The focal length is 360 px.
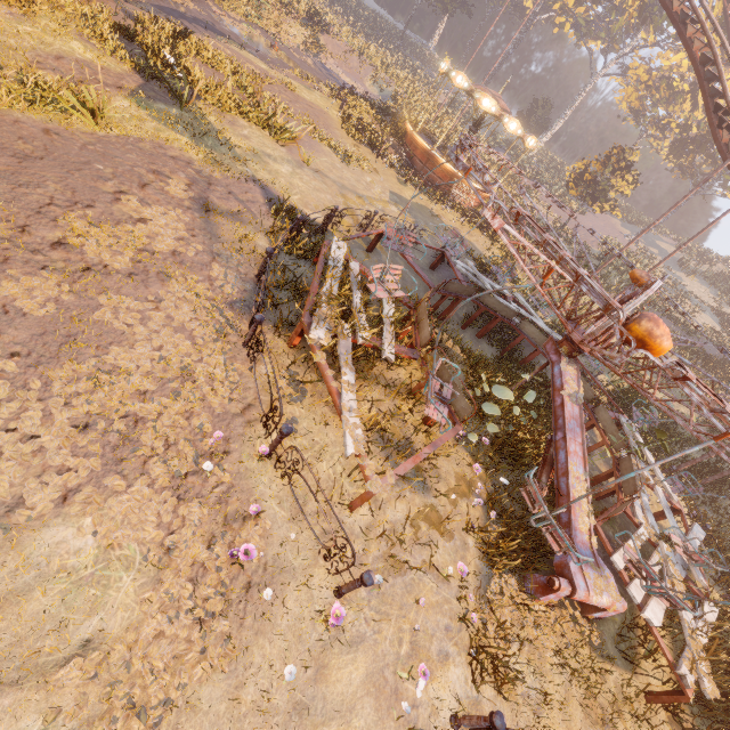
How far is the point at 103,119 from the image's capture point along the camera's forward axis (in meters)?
8.58

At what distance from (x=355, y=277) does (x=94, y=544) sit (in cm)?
628

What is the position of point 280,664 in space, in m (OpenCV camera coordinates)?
(-0.88, 3.10, 3.78)

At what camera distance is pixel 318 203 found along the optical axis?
468 inches

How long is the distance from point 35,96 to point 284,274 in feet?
19.8

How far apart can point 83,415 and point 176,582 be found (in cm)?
215

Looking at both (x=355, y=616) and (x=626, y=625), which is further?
(x=626, y=625)

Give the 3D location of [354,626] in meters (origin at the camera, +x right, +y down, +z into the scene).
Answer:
(-0.13, 3.11, 4.34)

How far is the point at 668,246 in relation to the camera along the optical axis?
49094 mm

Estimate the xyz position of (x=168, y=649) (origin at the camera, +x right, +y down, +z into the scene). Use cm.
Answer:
(-181, 261, 335)

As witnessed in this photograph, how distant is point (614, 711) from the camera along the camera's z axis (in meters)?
5.68

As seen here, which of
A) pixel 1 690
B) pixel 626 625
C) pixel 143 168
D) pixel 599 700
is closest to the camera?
pixel 1 690

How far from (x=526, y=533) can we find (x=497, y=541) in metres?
0.66

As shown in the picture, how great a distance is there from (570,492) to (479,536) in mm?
2061

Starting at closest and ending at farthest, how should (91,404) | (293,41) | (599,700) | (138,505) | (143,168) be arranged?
1. (138,505)
2. (91,404)
3. (599,700)
4. (143,168)
5. (293,41)

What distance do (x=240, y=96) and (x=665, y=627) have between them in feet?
64.7

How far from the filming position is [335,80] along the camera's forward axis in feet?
98.1

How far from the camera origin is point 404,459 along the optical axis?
659 centimetres

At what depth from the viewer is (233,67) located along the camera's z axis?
608 inches

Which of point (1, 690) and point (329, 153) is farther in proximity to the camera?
point (329, 153)

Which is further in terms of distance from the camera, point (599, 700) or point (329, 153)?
point (329, 153)

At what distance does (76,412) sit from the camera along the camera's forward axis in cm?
416

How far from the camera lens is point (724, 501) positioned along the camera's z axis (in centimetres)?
1409
